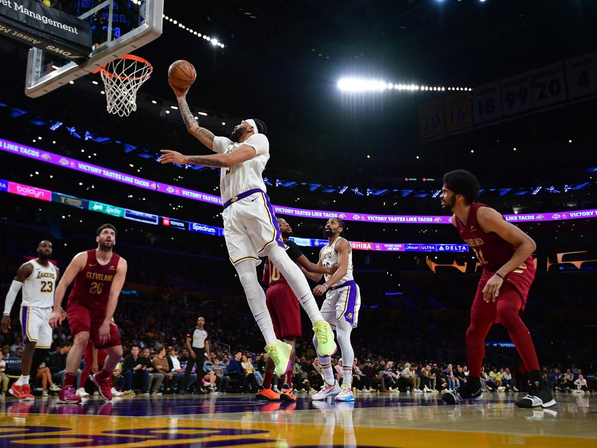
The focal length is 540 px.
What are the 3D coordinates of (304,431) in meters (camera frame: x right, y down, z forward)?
(0.03, 0.94, 2.45)

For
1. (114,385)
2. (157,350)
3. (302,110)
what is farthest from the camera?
(302,110)

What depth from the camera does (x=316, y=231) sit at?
37.9 m

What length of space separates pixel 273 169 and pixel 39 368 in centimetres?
2644

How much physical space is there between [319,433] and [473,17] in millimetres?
26005

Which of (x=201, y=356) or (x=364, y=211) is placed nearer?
(x=201, y=356)

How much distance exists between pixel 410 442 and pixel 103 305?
4.29 metres

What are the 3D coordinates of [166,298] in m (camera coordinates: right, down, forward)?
(-6.78, 3.83, 27.38)

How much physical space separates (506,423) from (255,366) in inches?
524

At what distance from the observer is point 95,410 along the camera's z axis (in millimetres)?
4094

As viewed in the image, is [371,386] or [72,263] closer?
[72,263]

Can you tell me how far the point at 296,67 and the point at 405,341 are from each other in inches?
655

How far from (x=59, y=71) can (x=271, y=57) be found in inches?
891

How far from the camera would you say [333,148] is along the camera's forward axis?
3961 cm

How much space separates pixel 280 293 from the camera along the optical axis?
6407mm

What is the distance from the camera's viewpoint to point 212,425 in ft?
9.15

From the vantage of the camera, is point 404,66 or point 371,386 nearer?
point 371,386

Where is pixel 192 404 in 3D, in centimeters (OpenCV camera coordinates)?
(-109, 184, 547)

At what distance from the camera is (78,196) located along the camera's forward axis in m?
26.7

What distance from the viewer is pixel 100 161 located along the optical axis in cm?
2759

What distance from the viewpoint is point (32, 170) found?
86.3 ft

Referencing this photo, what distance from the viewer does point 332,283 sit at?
235 inches

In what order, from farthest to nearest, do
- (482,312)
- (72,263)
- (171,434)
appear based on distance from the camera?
1. (72,263)
2. (482,312)
3. (171,434)
